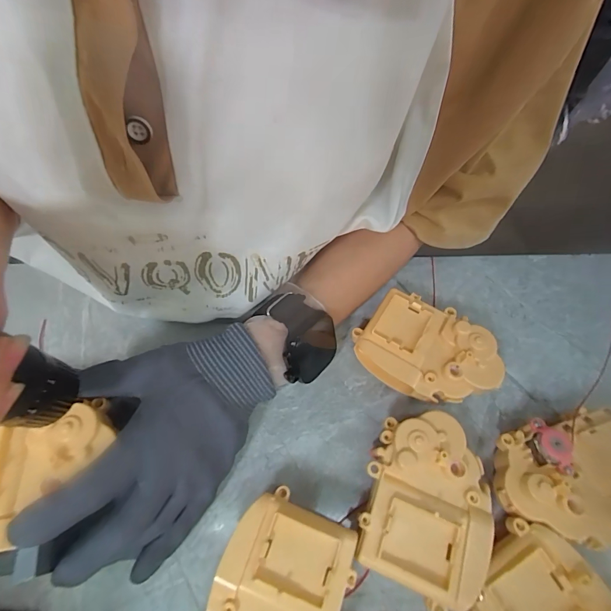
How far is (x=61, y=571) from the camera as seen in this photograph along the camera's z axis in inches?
7.17

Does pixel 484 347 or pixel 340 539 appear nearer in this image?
pixel 340 539

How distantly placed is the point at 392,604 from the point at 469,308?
0.223 m

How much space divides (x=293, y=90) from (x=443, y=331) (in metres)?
0.196

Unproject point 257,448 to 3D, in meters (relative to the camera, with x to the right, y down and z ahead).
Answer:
(-0.034, 0.102, 0.252)

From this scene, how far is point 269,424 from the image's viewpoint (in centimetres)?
25.9

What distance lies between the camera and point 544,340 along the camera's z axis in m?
0.298

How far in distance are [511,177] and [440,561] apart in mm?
246

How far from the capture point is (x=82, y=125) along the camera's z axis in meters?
0.139

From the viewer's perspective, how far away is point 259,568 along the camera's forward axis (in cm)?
19.3

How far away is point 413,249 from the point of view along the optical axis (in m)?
0.287

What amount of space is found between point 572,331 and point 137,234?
1.120ft

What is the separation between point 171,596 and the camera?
212 millimetres

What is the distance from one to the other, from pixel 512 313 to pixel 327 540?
0.240 metres

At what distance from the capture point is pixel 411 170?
0.222m

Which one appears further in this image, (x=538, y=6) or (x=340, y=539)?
(x=340, y=539)

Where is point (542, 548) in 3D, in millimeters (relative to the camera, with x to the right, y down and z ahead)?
(139, 142, 207)

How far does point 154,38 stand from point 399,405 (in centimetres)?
26.0

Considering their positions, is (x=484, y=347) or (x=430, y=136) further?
(x=484, y=347)

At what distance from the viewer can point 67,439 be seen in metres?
0.189

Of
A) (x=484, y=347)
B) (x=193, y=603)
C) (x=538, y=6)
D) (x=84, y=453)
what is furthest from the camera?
(x=484, y=347)

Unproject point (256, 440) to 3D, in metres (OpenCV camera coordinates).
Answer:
(-0.035, 0.097, 0.254)

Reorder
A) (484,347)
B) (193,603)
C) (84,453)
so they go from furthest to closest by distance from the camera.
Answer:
1. (484,347)
2. (193,603)
3. (84,453)
